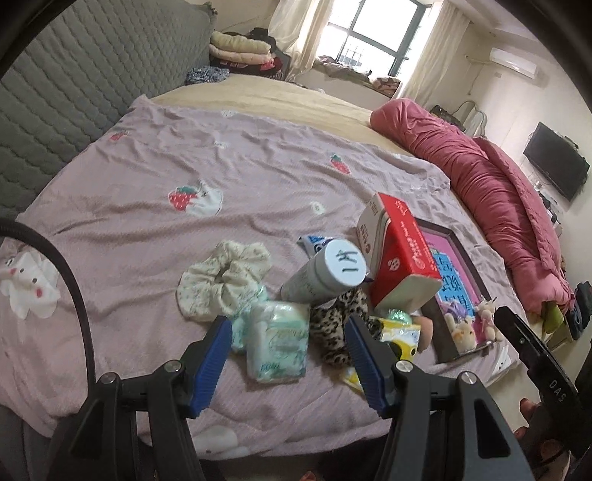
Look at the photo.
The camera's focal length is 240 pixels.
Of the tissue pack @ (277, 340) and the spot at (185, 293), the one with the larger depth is the spot at (185, 293).
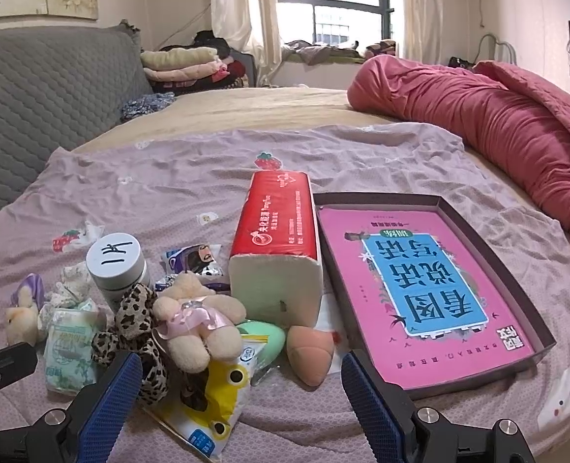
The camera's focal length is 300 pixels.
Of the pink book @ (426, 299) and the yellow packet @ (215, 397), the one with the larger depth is the pink book.
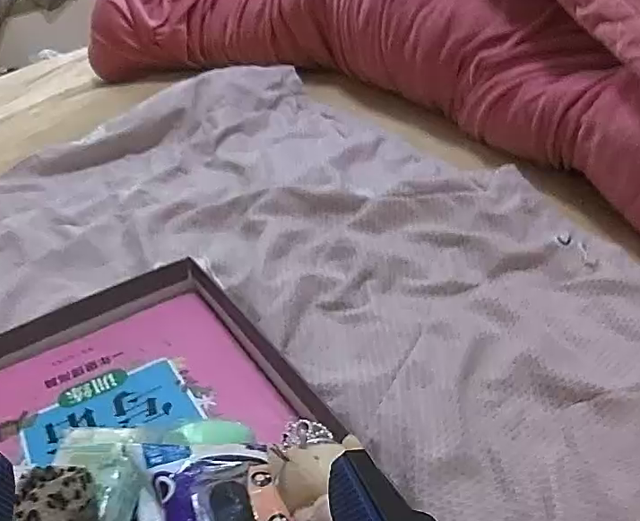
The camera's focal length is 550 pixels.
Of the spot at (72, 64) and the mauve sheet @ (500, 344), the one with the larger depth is the spot at (72, 64).
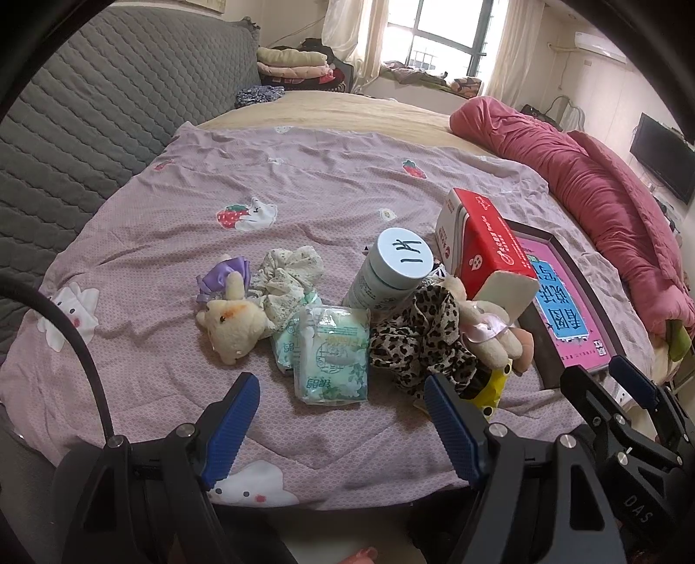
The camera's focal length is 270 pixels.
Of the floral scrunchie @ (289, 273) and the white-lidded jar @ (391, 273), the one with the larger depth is the floral scrunchie.
